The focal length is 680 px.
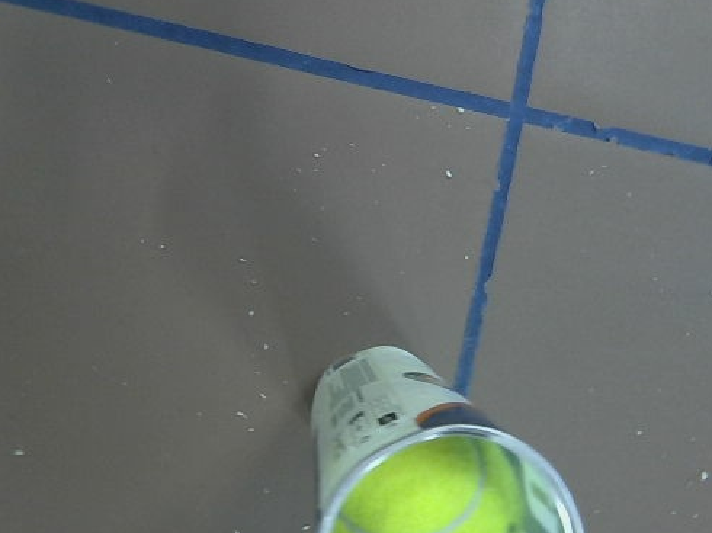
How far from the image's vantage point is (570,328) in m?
0.40

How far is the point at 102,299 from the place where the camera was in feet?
1.26

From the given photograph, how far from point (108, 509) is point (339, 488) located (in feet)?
0.82

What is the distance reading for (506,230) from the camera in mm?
401

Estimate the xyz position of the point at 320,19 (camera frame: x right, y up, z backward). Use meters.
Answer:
(-0.020, 0.142, -0.393)

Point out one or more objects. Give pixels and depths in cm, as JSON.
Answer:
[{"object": "can", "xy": [371, 398], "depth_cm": 25.1}, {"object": "ball", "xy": [429, 529], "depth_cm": 25.5}]

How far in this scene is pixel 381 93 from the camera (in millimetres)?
395

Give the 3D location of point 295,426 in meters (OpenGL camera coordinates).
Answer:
(-0.035, -0.093, -0.393)

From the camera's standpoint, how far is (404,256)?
397mm

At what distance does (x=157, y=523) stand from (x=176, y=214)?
17.8 centimetres

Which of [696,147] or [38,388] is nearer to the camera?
[38,388]

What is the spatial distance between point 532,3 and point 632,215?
140 millimetres

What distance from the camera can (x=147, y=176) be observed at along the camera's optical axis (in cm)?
38.6

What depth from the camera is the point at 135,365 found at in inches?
15.21

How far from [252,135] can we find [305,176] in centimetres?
3.8

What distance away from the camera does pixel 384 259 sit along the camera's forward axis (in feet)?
1.30
